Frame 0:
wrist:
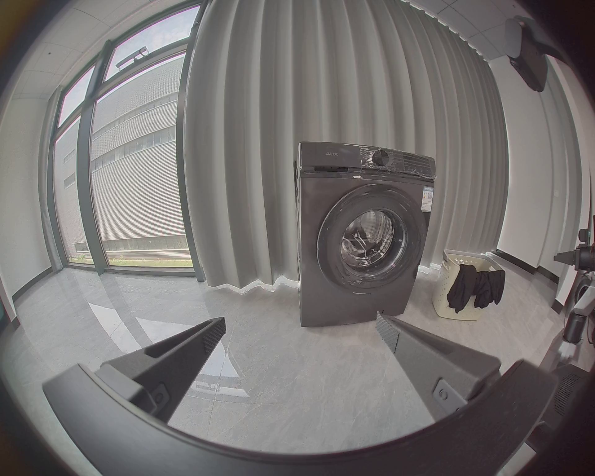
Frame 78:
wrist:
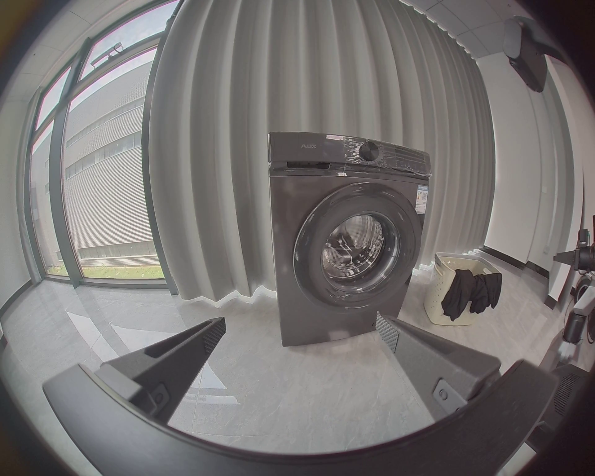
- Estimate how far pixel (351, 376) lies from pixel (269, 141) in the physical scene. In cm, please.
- 87.6 centimetres
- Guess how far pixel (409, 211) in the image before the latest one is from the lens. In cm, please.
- 55.1 centimetres
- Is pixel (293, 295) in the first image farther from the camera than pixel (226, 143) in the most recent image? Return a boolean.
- true
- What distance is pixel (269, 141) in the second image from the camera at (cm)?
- 39.4 centimetres
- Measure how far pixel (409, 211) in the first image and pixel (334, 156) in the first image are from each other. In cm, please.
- 36.2 centimetres
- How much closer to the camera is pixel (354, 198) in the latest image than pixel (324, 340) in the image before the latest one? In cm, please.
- 25.4 centimetres
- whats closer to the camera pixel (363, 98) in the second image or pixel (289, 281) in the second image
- pixel (289, 281) in the second image
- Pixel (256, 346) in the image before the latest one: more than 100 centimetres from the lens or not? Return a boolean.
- false
